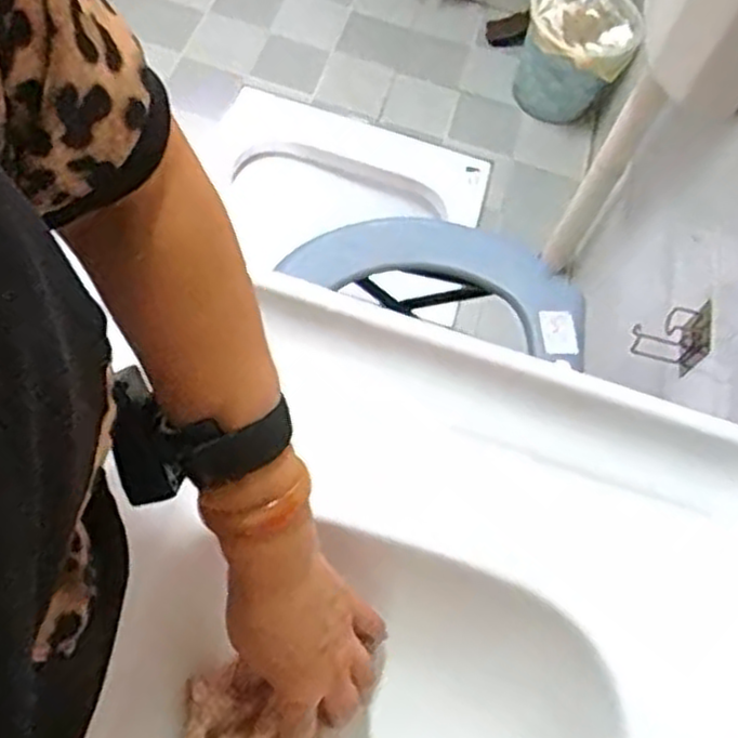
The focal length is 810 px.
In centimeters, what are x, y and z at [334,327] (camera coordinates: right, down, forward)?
(-2.4, -3.1, 55.4)

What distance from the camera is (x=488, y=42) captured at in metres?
1.854

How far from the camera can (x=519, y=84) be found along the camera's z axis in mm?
1771

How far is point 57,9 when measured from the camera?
0.250 meters

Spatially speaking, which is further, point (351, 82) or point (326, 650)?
point (351, 82)

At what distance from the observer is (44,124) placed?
0.265 metres

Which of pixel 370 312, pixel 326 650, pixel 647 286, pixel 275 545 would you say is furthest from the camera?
pixel 647 286

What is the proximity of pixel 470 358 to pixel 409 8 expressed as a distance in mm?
1645

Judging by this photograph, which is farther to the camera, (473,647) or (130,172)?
(473,647)

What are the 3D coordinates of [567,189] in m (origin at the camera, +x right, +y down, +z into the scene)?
(0.414, -0.381, 1.669)

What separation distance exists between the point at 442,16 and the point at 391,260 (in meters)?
1.142

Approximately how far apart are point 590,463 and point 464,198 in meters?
1.213

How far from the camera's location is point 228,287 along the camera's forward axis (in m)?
0.379

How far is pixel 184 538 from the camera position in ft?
1.642

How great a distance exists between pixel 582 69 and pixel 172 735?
4.782 feet

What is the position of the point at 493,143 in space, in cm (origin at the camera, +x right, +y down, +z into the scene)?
(26.9, -49.2, 169.9)

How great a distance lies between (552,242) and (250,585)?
1372 millimetres

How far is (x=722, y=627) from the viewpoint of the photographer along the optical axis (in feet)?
1.802

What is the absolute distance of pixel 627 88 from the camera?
1.516 metres

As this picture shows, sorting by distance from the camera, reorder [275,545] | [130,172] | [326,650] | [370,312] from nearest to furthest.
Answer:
1. [130,172]
2. [275,545]
3. [326,650]
4. [370,312]

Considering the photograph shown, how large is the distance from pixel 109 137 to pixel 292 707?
1.082ft

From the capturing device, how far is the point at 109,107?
0.939 feet

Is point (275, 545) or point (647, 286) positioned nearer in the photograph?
point (275, 545)
